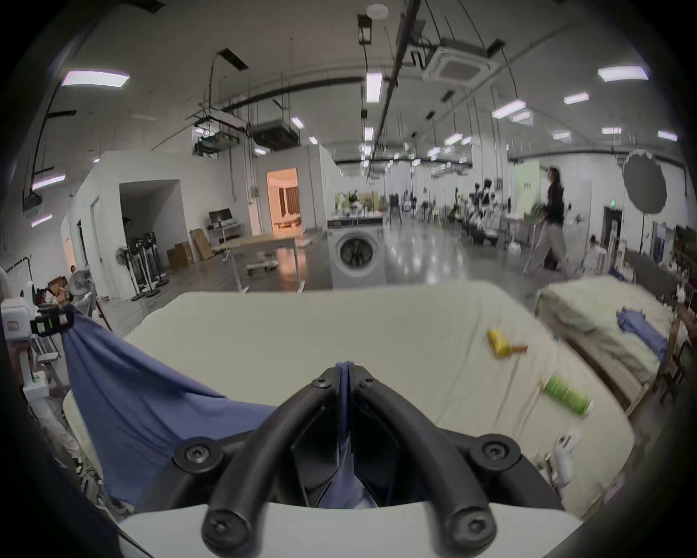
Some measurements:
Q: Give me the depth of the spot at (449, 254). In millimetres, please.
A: ~3811 mm
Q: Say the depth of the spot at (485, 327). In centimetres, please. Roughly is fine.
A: ~65 cm
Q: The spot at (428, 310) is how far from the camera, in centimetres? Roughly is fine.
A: ~81 cm
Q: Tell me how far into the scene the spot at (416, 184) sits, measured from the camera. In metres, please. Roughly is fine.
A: ~7.47 m
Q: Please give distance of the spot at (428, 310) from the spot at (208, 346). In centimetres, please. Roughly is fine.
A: ~90 cm
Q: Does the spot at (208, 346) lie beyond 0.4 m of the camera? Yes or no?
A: yes
